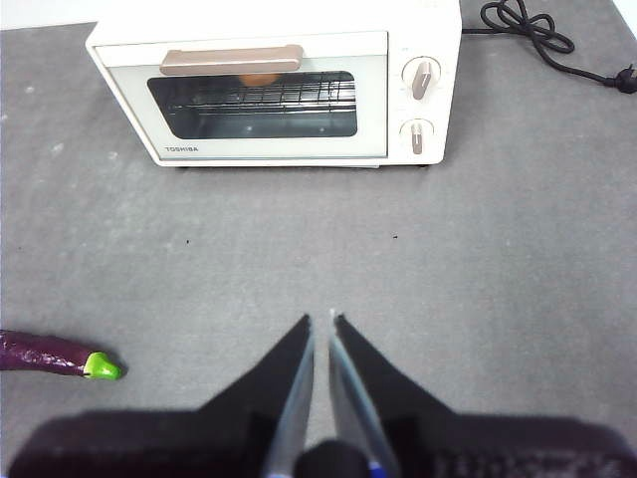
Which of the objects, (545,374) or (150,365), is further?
(150,365)

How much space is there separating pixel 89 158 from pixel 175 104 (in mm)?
214

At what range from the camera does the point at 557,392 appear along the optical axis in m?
0.407

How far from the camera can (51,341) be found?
1.475 ft

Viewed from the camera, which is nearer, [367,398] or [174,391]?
[367,398]

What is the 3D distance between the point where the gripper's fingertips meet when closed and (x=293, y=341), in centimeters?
2.7

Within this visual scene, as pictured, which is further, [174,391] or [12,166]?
[12,166]

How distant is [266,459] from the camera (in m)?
0.065

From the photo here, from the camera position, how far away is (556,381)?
412 millimetres

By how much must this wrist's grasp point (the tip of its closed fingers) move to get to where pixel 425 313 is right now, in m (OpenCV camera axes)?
(0.102, 0.052, 0.328)

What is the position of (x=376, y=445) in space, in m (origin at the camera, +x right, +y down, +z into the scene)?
(0.008, 0.034, 0.075)

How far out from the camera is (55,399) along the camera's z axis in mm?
444

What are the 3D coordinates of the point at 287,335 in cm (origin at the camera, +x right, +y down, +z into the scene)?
(-1.0, 2.4, 10.9)

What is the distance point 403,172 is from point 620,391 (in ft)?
1.059

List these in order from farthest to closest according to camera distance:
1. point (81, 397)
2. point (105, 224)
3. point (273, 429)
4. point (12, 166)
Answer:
point (12, 166)
point (105, 224)
point (81, 397)
point (273, 429)

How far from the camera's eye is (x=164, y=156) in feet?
1.868

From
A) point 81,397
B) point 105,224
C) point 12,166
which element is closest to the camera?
point 81,397

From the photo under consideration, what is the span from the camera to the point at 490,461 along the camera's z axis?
0.171ft

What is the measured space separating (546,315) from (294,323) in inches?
10.01

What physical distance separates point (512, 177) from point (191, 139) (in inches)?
15.42

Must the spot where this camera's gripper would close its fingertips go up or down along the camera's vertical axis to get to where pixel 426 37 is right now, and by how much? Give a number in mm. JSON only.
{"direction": "up", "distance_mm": 204}

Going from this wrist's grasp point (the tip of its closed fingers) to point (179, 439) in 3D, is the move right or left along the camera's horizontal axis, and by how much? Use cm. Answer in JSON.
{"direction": "left", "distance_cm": 1.7}

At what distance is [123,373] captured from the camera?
0.454m

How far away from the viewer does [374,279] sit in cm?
48.8

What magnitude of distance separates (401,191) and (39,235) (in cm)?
45.5

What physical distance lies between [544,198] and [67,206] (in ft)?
1.955

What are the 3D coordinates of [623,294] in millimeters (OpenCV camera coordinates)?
(299, 57, 453)
